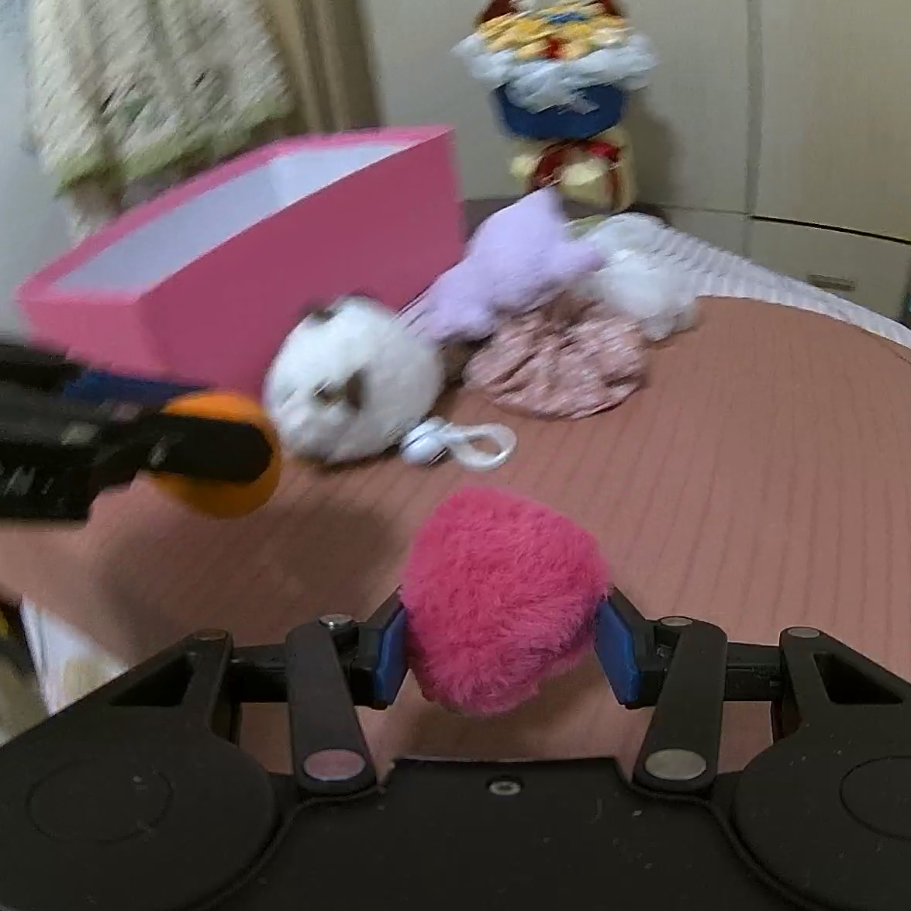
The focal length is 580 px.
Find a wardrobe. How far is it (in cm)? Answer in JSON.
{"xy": [786, 114], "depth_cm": 76.7}
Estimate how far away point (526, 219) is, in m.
0.294
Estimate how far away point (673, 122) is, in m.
0.848
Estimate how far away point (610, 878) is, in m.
0.041
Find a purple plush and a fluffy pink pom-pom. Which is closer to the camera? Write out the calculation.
Purple plush: pixel (523, 257), depth ≈ 28.2 cm
Fluffy pink pom-pom: pixel (505, 583), depth ≈ 12.3 cm
Comparison: 12.3 < 28.2
Answer: fluffy pink pom-pom
